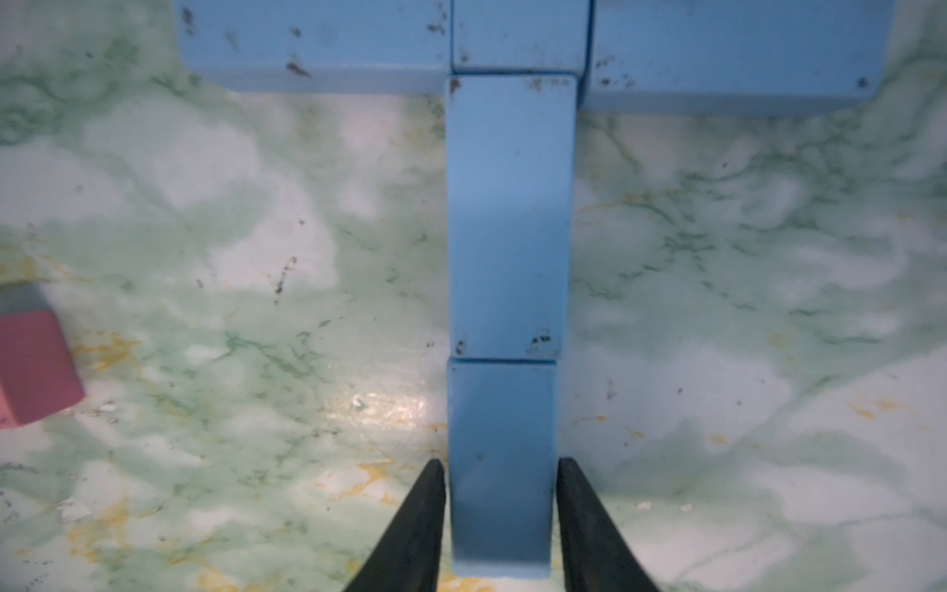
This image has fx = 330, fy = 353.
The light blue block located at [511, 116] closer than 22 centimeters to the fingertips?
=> yes
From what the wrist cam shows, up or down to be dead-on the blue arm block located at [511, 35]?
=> up
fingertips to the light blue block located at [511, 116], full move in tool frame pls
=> right 0.3 centimeters, up 8.7 centimeters, forward 1.9 centimeters
